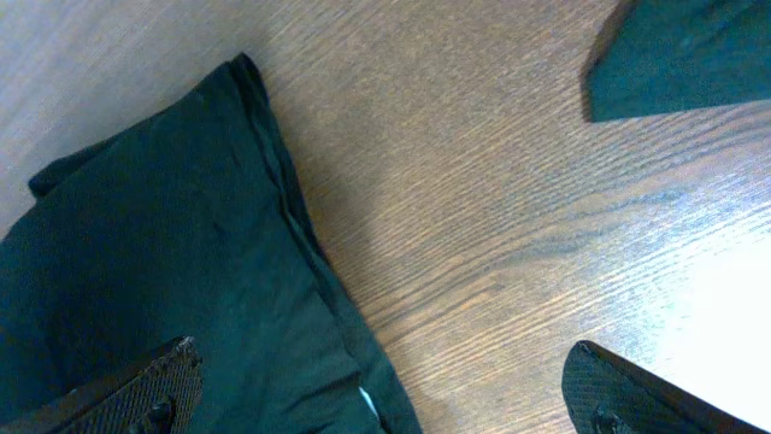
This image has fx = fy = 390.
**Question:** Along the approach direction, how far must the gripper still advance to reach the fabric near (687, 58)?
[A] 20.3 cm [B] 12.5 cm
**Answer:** B

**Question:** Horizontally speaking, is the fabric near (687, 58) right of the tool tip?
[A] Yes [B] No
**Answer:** A

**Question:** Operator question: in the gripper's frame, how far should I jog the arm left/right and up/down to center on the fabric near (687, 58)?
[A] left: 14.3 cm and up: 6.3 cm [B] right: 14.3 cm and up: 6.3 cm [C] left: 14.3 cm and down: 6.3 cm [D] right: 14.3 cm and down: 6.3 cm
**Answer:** B

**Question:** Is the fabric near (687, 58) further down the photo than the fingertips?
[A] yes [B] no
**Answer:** B

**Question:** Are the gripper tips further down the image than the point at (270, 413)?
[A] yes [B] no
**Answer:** B

